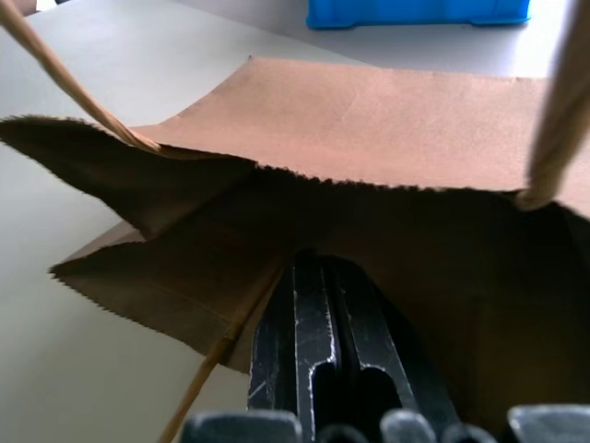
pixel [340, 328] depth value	66 mm
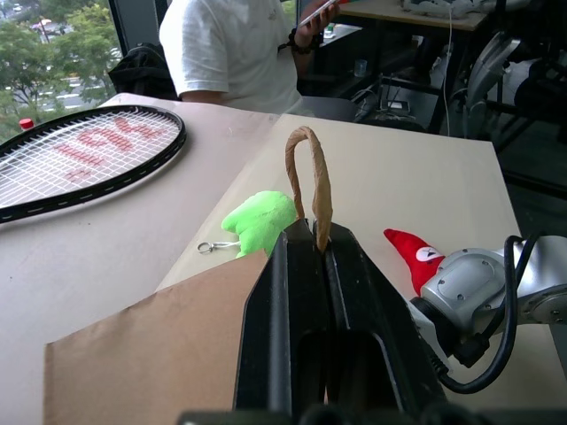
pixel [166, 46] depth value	824 mm
